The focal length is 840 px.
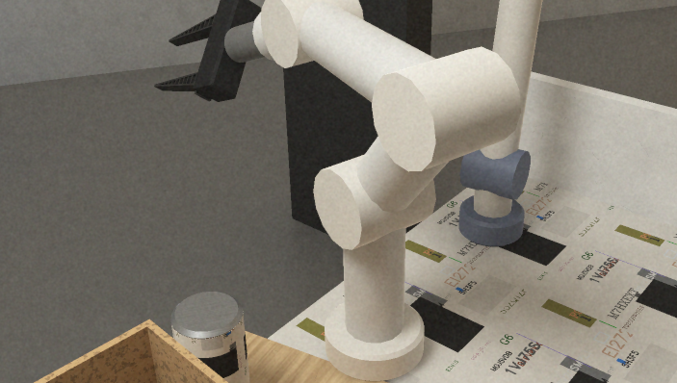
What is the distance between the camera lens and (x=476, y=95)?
63.2 centimetres

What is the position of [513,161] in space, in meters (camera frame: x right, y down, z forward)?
(0.210, -0.036, 1.004)

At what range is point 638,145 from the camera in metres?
1.073

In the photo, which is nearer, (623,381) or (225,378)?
(225,378)

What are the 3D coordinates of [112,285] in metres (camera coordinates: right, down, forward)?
(-0.614, 0.255, 2.268)

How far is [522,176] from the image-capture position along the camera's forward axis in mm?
1032

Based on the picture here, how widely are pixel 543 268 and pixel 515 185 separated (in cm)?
10.6

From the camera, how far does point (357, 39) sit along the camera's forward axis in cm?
76.8

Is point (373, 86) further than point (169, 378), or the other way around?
point (373, 86)

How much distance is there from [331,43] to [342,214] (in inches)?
6.55

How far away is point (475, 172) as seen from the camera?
3.359 ft

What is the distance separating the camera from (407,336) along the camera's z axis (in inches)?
33.95

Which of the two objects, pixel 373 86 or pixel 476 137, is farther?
pixel 373 86

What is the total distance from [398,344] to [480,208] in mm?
269

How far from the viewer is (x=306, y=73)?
2.227 metres

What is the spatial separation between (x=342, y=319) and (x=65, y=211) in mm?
1916

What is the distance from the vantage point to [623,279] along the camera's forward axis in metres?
0.994
